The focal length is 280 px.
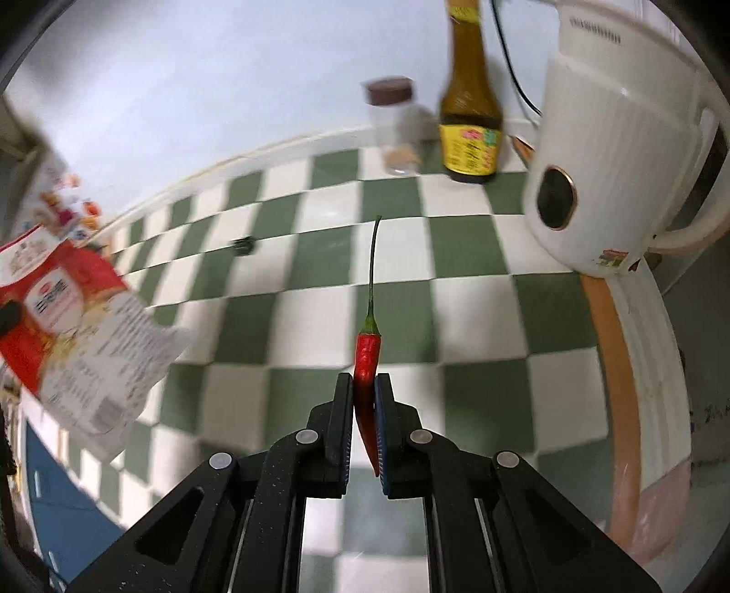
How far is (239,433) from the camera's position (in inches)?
9.10

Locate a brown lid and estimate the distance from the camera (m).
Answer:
(389, 92), 0.246 m

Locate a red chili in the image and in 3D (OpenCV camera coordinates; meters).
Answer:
[366, 356], at (0.001, 0.019, 0.114)

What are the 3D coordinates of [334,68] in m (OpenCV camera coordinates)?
(-0.039, -0.312, 0.269)

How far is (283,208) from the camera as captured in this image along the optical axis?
0.367 m

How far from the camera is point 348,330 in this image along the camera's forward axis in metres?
0.261

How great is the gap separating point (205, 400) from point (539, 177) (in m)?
0.394

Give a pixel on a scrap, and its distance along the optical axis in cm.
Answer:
[243,245], 34.1 cm

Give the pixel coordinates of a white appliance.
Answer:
(616, 160)

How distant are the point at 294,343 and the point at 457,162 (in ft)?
0.894

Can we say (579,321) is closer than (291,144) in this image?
Yes

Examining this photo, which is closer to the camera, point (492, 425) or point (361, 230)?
point (492, 425)

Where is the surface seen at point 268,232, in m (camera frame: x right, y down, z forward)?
(-0.125, -0.100, 0.349)

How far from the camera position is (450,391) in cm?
21.8

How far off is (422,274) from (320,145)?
0.269m

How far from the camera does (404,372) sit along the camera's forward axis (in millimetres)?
233

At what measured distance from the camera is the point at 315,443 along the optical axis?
7.5 centimetres

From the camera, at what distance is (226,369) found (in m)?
0.266

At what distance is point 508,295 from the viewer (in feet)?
0.809

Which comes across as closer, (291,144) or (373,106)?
(373,106)

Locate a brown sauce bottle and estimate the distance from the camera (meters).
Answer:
[470, 123], 0.241 meters

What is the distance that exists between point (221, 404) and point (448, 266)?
0.267 m
